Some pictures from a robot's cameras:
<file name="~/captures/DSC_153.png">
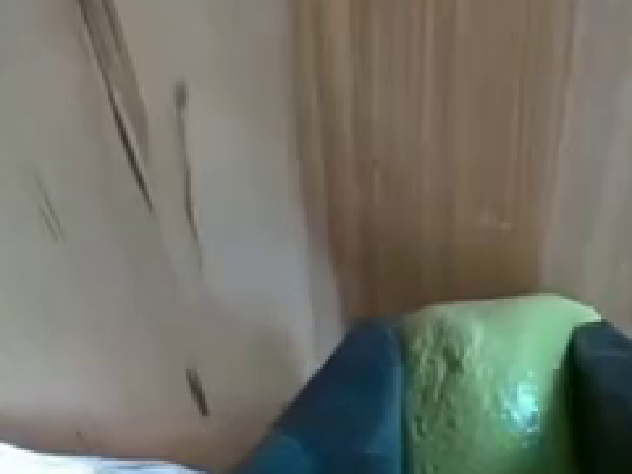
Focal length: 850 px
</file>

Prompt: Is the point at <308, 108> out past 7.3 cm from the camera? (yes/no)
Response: yes

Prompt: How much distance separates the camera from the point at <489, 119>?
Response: about 10.6 cm

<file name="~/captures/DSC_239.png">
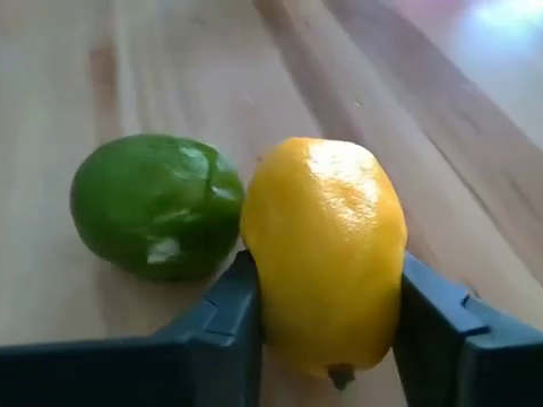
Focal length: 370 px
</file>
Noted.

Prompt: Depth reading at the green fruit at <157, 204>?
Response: about 10.9 cm

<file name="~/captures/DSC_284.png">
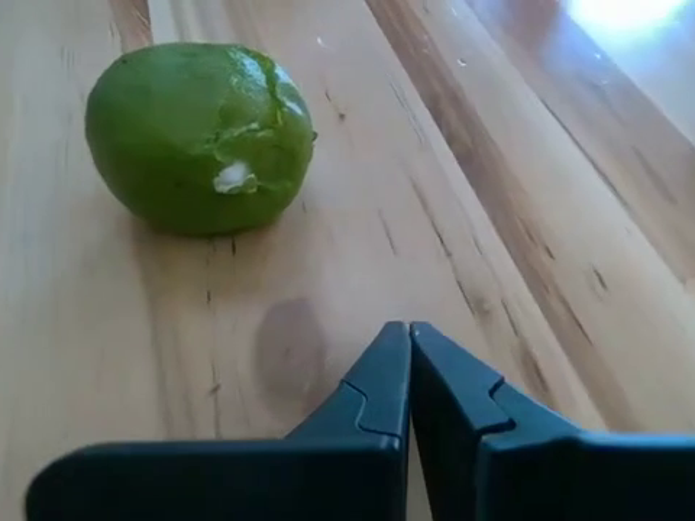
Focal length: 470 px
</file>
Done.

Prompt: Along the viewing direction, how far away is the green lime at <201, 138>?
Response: about 10.7 cm

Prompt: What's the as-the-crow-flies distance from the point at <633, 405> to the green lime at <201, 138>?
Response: about 12.0 cm

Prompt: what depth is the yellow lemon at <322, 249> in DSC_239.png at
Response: about 8.0 cm

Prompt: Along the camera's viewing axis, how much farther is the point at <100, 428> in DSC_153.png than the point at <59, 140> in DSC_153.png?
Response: about 3.3 cm

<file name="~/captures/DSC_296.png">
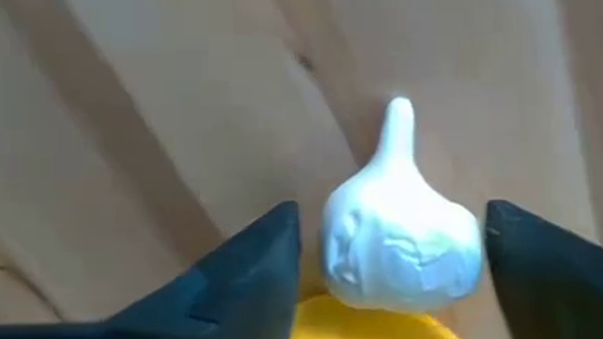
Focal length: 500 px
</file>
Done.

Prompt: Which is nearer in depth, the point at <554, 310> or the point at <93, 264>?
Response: the point at <554, 310>

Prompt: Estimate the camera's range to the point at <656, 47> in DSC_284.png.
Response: about 19.6 cm

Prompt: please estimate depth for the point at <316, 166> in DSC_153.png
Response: about 10.9 cm

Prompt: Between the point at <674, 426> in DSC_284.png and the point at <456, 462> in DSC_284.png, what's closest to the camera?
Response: the point at <456, 462> in DSC_284.png

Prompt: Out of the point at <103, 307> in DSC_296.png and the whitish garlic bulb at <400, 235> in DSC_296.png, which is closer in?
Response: the whitish garlic bulb at <400, 235> in DSC_296.png

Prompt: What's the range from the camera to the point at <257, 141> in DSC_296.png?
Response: about 11.0 cm

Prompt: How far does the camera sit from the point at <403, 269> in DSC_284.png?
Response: about 12.9 cm

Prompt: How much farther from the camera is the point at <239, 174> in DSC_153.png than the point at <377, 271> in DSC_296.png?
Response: 2.1 cm

